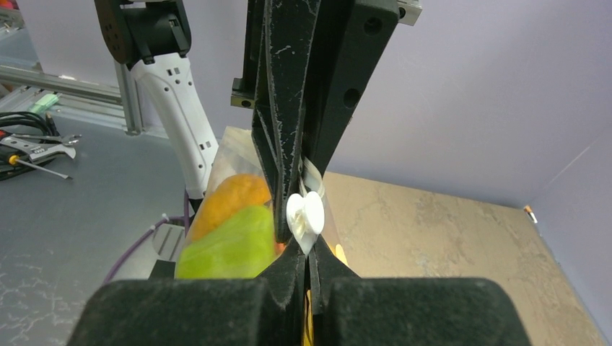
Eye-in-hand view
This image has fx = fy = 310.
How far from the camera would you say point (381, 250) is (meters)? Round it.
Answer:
Somewhere near 0.64 m.
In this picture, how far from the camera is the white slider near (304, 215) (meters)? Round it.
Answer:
It's about 0.13 m away.
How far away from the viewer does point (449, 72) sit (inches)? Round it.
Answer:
It's roughly 25 in from the lens.
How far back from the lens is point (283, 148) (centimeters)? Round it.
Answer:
That's 15 cm.
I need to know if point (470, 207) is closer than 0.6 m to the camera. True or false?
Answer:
false
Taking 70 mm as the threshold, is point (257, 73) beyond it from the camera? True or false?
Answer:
true
